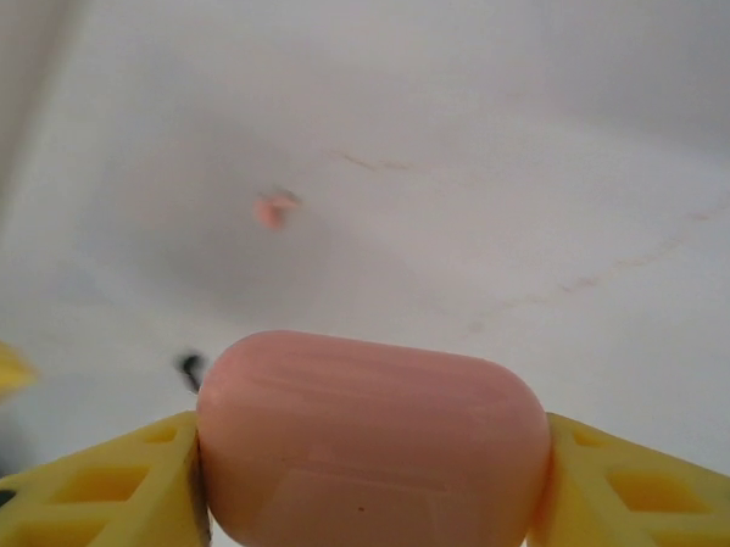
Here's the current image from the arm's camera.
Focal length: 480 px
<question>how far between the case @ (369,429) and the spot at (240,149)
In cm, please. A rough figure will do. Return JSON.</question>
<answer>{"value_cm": 34}</answer>
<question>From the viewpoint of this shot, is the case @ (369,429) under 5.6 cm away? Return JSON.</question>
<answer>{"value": false}</answer>
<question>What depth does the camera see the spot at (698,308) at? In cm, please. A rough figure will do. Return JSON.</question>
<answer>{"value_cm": 22}</answer>
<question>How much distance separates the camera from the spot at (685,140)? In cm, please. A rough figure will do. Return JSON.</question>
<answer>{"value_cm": 23}</answer>
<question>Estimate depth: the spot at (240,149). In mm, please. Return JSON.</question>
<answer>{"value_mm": 378}</answer>
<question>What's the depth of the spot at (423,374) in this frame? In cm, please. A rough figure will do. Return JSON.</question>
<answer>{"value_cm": 8}</answer>
